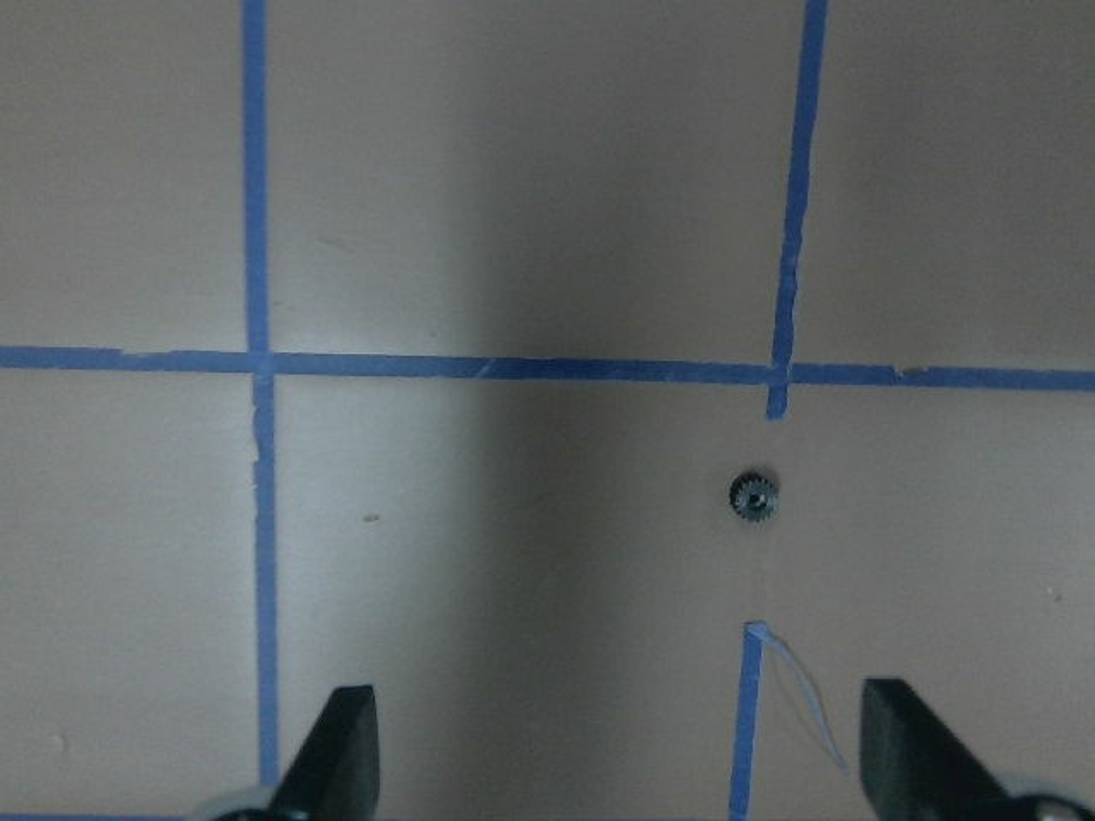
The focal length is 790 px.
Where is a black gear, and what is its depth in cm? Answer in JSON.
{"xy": [755, 496], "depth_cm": 38.5}
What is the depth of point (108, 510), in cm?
38.2
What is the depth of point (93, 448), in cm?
37.6
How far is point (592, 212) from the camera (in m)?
0.362
